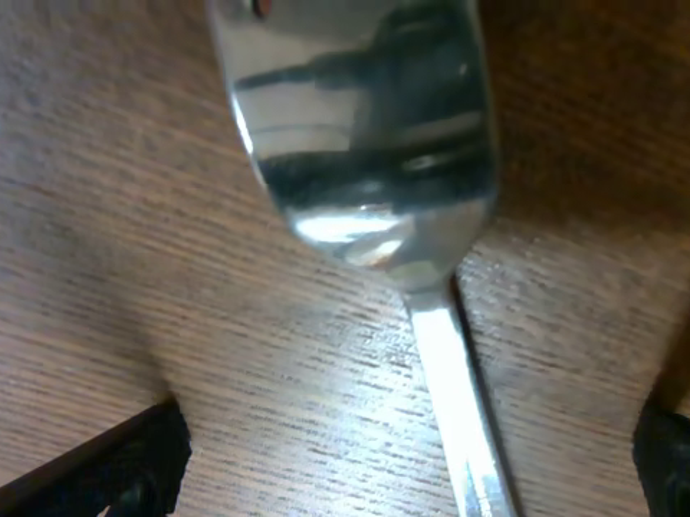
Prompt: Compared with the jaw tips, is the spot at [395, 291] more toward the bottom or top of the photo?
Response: top

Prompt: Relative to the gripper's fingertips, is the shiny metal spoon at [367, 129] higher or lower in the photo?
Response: higher

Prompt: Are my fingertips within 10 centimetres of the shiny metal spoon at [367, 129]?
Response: yes

